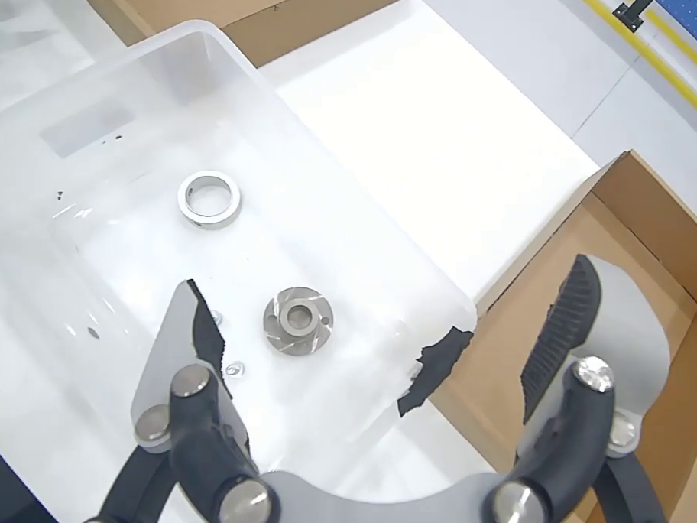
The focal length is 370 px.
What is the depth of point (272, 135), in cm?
30.5
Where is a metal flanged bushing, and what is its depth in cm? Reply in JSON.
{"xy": [296, 316], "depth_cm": 30.3}
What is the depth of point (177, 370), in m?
0.085
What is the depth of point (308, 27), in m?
0.380
